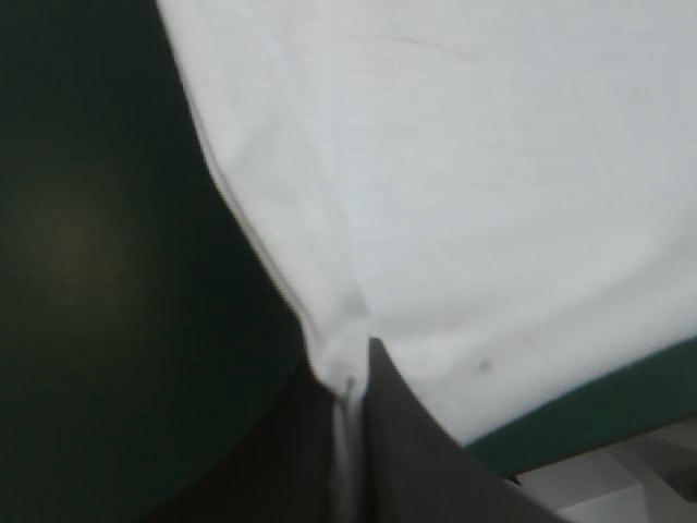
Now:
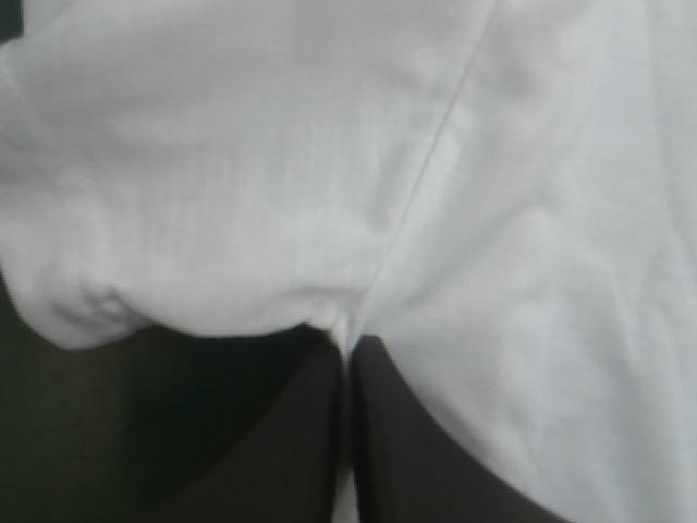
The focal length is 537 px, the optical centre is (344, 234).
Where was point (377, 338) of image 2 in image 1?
moved
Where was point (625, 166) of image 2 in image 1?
out of view
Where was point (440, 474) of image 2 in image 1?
on the gripper
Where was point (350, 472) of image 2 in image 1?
on the gripper
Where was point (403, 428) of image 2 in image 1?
on the gripper
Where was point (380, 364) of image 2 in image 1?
on the gripper
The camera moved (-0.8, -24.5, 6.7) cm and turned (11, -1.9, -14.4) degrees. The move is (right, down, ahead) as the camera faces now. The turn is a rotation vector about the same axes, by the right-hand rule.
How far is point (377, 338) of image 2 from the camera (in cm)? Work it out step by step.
In image 1: it moved, so can't triangulate
Depth ≈ 11.5 cm
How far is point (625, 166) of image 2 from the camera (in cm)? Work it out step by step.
In image 1: out of view, so can't triangulate
Depth ≈ 12.7 cm
